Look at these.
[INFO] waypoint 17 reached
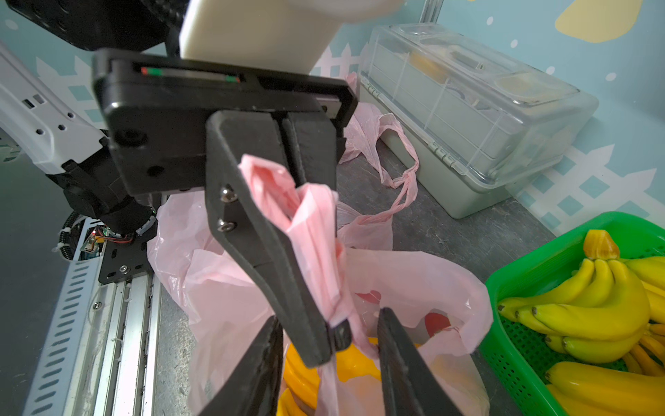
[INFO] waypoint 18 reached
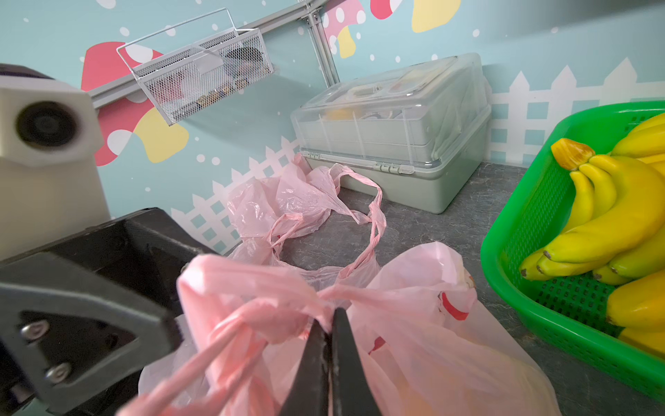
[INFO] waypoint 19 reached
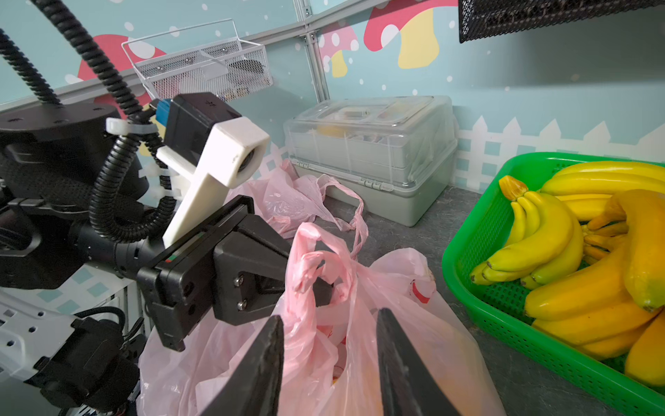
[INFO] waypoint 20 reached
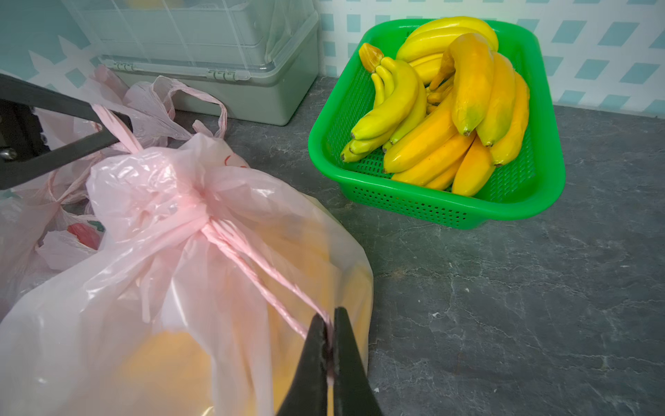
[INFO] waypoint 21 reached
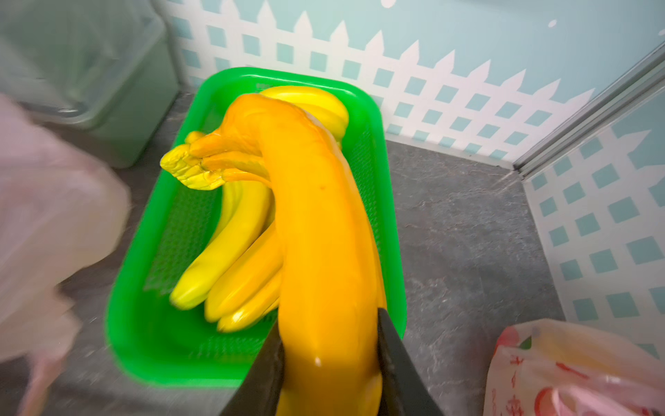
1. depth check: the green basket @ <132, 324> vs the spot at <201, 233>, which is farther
The spot at <201, 233> is more distant.
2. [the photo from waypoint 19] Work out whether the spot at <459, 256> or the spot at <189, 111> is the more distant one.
The spot at <459, 256>, it's more distant.
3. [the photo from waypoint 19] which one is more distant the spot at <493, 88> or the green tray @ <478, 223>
It's the spot at <493, 88>.
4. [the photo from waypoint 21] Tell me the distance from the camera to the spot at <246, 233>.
About 10.0 inches.
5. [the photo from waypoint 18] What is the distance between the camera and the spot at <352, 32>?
I'd estimate 25.3 inches.
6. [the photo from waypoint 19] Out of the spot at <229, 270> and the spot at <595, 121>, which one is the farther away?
The spot at <595, 121> is further away.
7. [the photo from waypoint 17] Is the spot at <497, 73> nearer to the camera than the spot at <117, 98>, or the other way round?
The closer one is the spot at <117, 98>.
